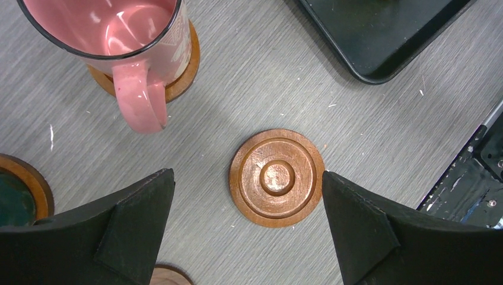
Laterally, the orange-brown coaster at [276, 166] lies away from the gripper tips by 1.2 in right.
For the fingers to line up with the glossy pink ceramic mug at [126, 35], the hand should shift 4.7 in left.
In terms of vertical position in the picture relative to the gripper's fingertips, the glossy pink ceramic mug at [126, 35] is further up.
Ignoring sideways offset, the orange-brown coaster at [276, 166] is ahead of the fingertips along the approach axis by 3.2 in.
